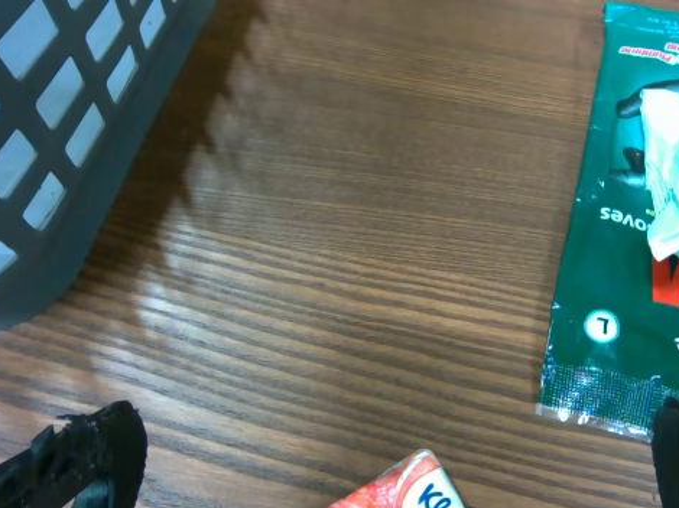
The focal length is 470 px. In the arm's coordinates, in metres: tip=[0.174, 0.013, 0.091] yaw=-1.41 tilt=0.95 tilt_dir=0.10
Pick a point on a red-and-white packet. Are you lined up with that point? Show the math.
Red-and-white packet: pixel (406, 498)
Going straight down, the gripper lands at: (384, 467)
Gap right in the picture ≈ 0.008 m
Gap up in the picture ≈ -0.011 m
Picture right, in the arm's axes = (cos(yaw), sin(yaw)) = (cos(-1.41), sin(-1.41)) = (0.160, -0.987)
Picture up, in the arm's axes = (-sin(yaw), cos(yaw)) = (0.987, 0.160)
Move = gap right × picture right + gap up × picture up = 0.008 × (0.160, -0.987) + (-0.011) × (0.987, 0.160) = (-0.010, -0.010) m
New position = tip + move = (0.174, 0.013) + (-0.010, -0.010) = (0.164, 0.003) m
Length of the move = √((-0.010)² + (-0.010)²) = 0.014 m
Lined up (within 0.02 m)? 0.014 < 0.02, so yes
